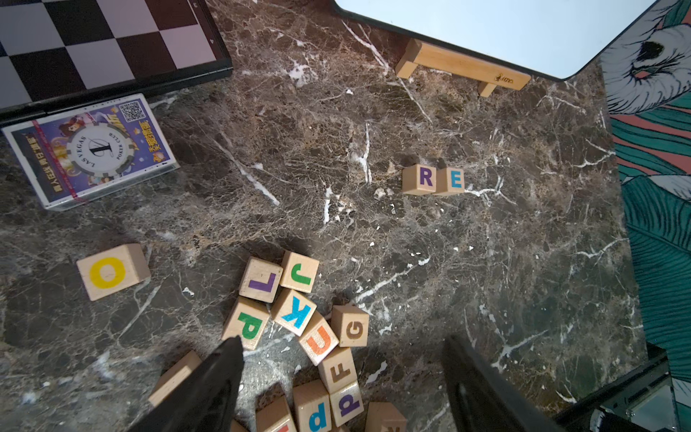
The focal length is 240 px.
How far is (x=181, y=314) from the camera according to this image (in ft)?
0.70

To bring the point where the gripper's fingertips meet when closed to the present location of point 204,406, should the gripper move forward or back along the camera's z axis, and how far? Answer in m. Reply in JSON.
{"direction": "back", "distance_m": 0.025}

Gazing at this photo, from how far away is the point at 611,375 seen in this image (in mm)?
443

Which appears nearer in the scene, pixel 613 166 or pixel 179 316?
pixel 179 316

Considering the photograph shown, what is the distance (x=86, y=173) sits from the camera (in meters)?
0.18

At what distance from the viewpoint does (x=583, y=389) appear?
410mm

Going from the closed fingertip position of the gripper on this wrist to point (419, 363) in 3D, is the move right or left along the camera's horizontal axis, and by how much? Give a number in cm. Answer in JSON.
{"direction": "right", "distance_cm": 9.8}

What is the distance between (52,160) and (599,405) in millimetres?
763

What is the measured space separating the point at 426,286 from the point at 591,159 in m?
0.48

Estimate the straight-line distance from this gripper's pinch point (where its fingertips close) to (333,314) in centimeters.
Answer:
16.8

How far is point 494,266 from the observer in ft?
1.18

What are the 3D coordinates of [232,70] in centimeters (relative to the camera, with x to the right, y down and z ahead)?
(-11.0, -13.3, 24.9)

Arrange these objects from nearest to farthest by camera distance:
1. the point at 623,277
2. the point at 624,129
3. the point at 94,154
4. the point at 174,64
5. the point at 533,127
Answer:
1. the point at 94,154
2. the point at 174,64
3. the point at 533,127
4. the point at 623,277
5. the point at 624,129

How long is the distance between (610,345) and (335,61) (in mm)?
672

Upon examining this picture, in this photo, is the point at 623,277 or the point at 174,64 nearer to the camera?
the point at 174,64

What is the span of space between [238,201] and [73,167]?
118 mm

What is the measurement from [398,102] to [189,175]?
26.3 cm

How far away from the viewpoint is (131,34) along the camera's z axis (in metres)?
0.20

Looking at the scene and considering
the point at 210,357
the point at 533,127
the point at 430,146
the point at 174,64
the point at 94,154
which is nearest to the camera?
the point at 210,357

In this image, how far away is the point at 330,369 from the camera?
0.23 m

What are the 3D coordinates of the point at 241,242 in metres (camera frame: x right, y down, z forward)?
(-0.095, 0.030, 0.236)

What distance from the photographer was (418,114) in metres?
0.34

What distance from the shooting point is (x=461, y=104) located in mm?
369

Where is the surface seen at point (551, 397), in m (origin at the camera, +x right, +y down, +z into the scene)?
(0.331, 0.276, 0.378)

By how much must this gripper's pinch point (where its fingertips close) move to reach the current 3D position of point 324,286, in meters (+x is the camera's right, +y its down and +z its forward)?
(-0.016, 0.028, 0.167)

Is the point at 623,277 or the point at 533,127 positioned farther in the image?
the point at 623,277

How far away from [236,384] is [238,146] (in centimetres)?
20.6
